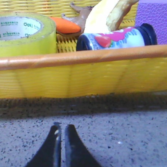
**Question:** Is the gripper lined up with the yellow basket at [51, 80] to within 10 mm?
**Answer:** No.

**Question:** how much sideways and how much vertical for the gripper to target the can at [116, 36]
[millimetres]
**Answer:** 61 mm to the right / 52 mm up.

**Question:** hand lined up w/ the carrot at [65, 26] to within 40 mm?
**Answer:** No.

